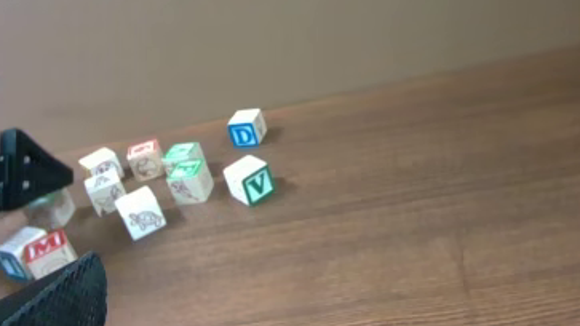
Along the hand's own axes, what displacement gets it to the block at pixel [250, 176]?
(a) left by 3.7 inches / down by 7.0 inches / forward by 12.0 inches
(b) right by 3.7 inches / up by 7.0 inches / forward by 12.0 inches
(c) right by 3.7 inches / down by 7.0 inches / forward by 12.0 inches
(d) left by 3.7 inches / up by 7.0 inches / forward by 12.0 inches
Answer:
(a)
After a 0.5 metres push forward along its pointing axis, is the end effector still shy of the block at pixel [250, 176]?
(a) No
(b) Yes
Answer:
(a)
